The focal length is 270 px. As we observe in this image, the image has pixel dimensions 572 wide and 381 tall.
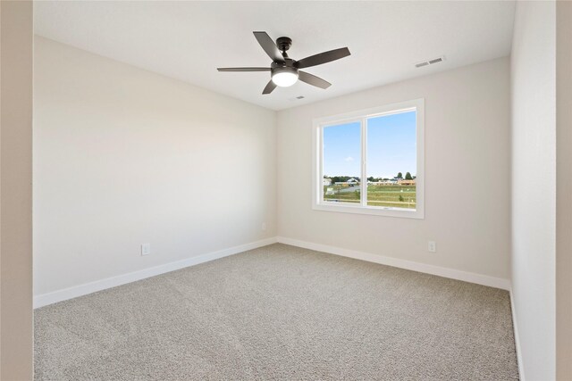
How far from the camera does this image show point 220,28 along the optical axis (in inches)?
93.8

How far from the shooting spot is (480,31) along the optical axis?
2430mm

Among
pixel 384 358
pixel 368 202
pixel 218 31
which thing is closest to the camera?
pixel 384 358

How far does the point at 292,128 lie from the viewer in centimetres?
492

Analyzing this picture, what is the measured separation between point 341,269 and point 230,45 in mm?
3016

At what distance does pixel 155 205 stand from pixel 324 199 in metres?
2.69

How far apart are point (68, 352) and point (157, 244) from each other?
1.64 metres

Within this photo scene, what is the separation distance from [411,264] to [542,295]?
9.03ft

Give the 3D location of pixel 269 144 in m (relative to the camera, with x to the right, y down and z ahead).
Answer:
(-0.31, -0.86, 5.03)

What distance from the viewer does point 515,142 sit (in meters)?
2.26

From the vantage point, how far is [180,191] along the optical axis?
3672mm

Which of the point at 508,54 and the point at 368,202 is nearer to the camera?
the point at 508,54

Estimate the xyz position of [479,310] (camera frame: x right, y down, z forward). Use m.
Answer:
(1.80, 1.11, 2.46)

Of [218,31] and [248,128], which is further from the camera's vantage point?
[248,128]

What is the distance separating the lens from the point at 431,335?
2068 millimetres

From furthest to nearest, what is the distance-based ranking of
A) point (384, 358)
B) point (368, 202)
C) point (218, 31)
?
point (368, 202) > point (218, 31) > point (384, 358)

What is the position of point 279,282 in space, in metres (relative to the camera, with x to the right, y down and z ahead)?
(-0.08, 1.10, 3.18)

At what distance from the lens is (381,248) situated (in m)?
3.86

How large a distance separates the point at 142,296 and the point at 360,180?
3.29 meters

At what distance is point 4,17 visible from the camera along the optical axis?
649mm

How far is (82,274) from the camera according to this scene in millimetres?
2828

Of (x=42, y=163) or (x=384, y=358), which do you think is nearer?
(x=384, y=358)

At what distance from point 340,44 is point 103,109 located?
2655 millimetres
